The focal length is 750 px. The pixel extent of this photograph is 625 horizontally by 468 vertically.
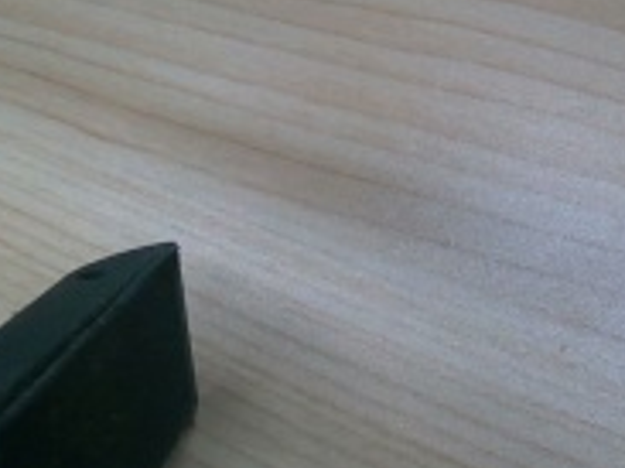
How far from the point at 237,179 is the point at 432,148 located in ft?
0.099

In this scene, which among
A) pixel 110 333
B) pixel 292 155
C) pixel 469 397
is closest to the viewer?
pixel 110 333

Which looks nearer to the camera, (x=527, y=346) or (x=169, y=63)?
(x=527, y=346)

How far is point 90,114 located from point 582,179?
79 millimetres

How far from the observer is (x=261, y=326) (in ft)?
0.349

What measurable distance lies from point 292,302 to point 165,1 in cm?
6.3

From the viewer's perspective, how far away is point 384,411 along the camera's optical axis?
98mm

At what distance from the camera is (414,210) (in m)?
0.110

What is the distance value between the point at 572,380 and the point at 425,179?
0.037 m

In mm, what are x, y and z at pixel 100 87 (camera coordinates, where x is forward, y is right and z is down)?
(131, -34, -24)

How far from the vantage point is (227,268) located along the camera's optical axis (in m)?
0.111

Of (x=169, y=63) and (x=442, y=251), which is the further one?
(x=169, y=63)

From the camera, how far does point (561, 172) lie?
0.108 meters

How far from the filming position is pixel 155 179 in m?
0.121

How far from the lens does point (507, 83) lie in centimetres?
11.7

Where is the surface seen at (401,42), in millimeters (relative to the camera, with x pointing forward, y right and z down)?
(125, 15, -32)

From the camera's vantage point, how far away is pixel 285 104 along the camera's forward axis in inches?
4.84

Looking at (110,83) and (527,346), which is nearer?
(527,346)

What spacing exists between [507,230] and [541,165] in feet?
0.041

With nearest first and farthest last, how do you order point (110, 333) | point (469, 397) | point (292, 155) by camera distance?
point (110, 333) → point (469, 397) → point (292, 155)

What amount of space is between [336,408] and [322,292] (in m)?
0.017

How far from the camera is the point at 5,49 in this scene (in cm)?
13.8

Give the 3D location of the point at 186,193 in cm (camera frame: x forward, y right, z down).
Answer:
(11.8, -1.8, -0.6)
